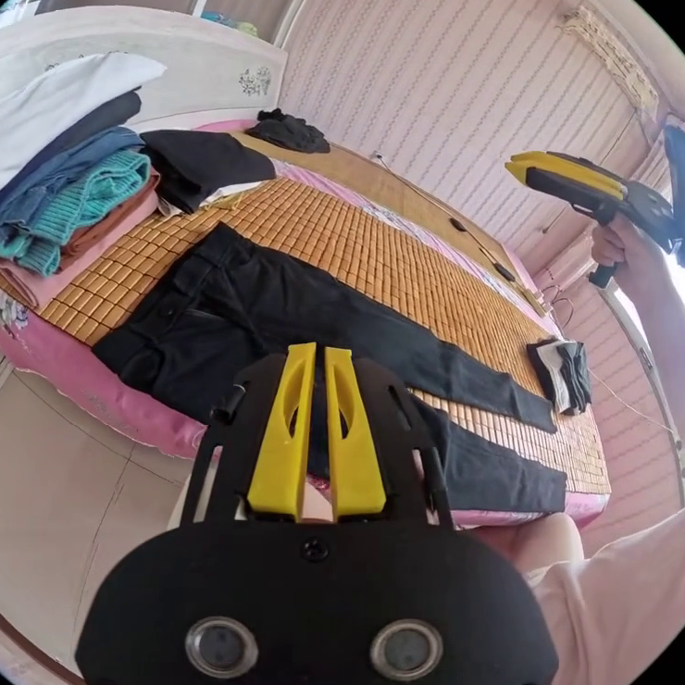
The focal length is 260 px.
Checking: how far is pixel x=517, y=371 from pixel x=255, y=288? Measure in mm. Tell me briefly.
Straight-line distance, pixel x=517, y=371 to pixel x=255, y=288: 852 mm.
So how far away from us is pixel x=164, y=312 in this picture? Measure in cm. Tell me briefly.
Along the camera's viewing axis, pixel x=164, y=312 is 34.6 cm out.
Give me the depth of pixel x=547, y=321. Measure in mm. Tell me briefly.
From where the picture was taken, pixel x=547, y=321 is about 1330 mm away.
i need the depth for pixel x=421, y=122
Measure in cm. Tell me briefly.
The distance from the camera to pixel x=421, y=122 is 147.5 cm.
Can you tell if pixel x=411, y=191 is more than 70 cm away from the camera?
Yes
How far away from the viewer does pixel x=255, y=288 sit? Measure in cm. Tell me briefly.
The camera sees pixel x=255, y=288 at a depth of 45.5 cm.
